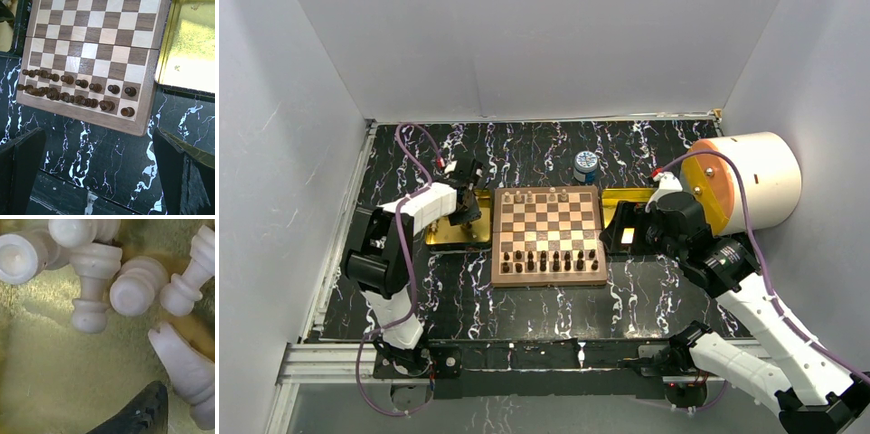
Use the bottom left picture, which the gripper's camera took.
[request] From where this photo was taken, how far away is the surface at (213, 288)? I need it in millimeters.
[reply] Its depth is about 141 millimeters.
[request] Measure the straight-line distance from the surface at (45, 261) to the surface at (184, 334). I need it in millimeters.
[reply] My estimate is 52 millimeters.
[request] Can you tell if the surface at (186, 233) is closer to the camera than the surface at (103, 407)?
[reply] yes
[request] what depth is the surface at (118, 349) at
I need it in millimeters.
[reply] Looks like 156 millimeters.
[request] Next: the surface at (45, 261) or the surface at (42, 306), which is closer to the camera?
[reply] The surface at (45, 261) is nearer the lens.
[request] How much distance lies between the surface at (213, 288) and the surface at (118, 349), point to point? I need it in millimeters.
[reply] Roughly 40 millimeters in a straight line.
